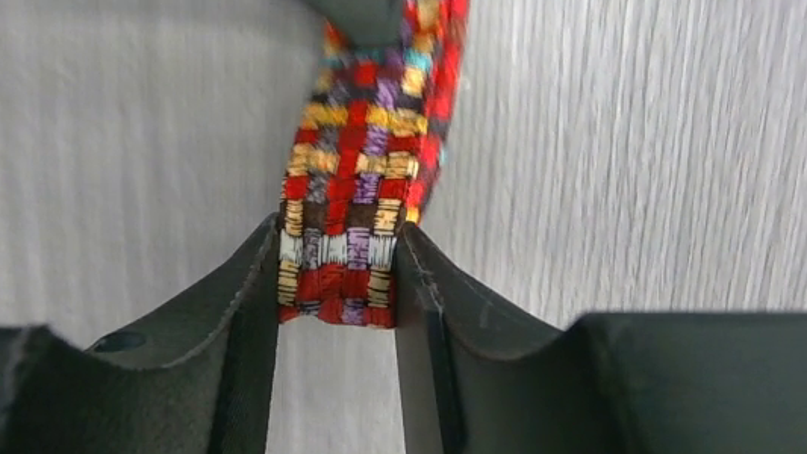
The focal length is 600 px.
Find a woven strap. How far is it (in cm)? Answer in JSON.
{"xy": [370, 144], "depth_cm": 15.0}
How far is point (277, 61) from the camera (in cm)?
18.3
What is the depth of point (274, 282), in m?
0.11
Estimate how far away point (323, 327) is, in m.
0.20
